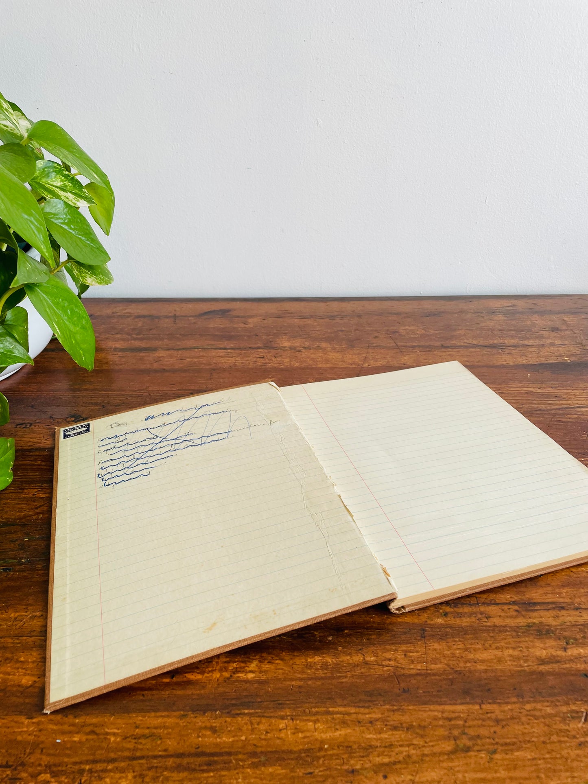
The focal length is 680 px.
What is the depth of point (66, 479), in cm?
59.3
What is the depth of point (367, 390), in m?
0.729
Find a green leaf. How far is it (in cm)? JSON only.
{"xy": [65, 318], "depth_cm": 52.0}
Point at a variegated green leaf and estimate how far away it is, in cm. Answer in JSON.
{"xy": [66, 150], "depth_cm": 53.0}
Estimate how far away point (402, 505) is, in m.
0.563
